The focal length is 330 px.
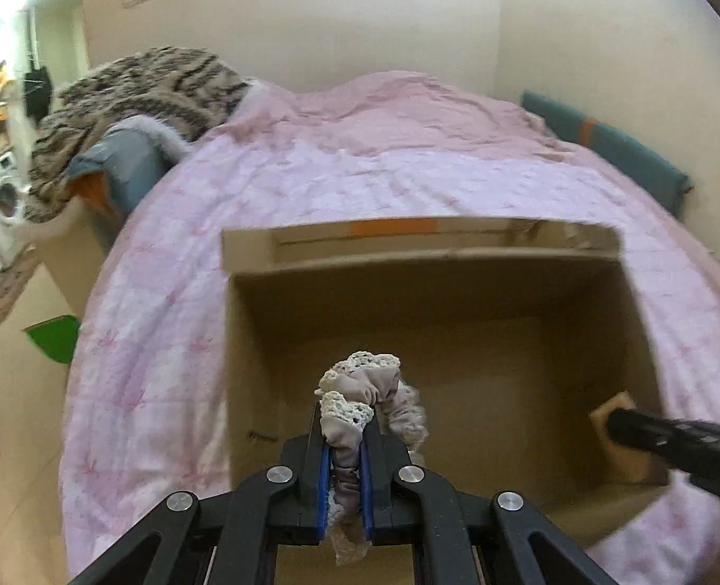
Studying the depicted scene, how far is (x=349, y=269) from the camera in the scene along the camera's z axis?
0.17 m

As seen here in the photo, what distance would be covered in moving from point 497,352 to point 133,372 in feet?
1.12

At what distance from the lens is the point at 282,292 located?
0.18m

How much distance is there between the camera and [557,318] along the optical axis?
274 mm

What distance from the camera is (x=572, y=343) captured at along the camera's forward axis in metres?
0.26

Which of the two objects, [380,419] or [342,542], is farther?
[380,419]

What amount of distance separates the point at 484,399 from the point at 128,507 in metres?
0.32

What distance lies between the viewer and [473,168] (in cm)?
74.0

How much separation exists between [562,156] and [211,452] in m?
1.21

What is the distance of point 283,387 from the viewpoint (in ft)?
0.78

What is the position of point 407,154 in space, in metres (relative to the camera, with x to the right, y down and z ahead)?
(0.129, -0.372, 0.809)

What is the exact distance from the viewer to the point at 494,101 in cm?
116.3

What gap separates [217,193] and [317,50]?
122.8 centimetres

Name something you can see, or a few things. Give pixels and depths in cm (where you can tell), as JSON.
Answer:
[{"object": "scrunchie", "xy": [373, 389], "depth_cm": 11.5}, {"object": "open box", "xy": [453, 267], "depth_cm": 18.5}, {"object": "sponge", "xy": [623, 459]}, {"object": "striped blanket", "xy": [136, 109], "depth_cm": 41.3}]

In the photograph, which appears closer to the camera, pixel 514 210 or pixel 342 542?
pixel 342 542

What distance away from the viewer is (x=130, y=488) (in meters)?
0.19

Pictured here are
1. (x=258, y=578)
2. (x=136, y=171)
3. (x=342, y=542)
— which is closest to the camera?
(x=258, y=578)

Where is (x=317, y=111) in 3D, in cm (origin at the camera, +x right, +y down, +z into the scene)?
(-16.1, -74.0, 117.2)
